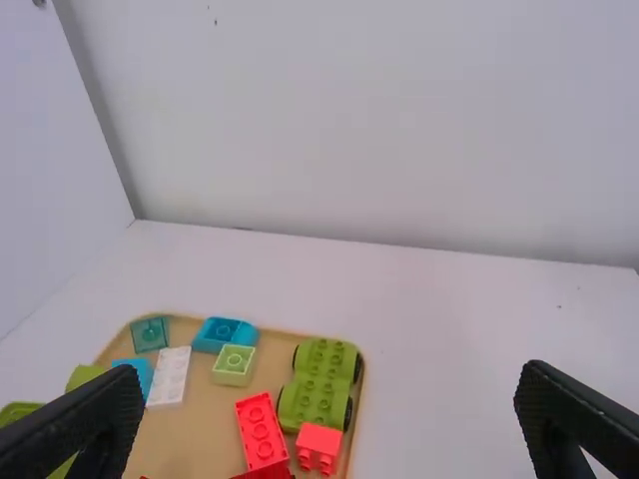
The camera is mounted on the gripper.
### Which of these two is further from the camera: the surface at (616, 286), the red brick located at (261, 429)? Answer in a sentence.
Ranking the surface at (616, 286) and the red brick located at (261, 429) by depth, the farther comes out as the surface at (616, 286).

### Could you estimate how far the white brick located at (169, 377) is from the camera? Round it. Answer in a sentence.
By my estimate, the white brick located at (169, 377) is 14 inches from the camera.

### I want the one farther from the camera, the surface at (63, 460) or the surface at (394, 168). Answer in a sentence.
Between the surface at (63, 460) and the surface at (394, 168), the one lying at greater depth is the surface at (394, 168).

